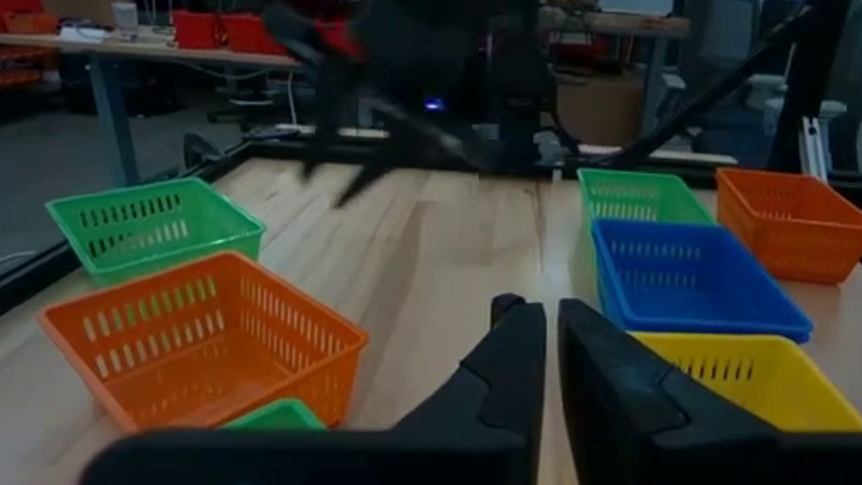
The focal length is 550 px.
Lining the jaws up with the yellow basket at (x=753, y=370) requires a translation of 13.0 centimeters right and 12.6 centimeters down.
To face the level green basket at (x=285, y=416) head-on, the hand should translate 11.4 centimeters left and 10.9 centimeters down.
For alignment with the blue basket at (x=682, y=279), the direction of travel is right.
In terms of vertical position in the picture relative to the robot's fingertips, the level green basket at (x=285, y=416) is further down.
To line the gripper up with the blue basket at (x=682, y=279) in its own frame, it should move 13.8 centimeters right and 14.5 centimeters down.
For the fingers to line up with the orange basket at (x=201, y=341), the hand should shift 22.0 centimeters left.
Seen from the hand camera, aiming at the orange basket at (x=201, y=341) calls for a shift down.
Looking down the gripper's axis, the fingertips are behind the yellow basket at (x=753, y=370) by 17.5 centimeters.
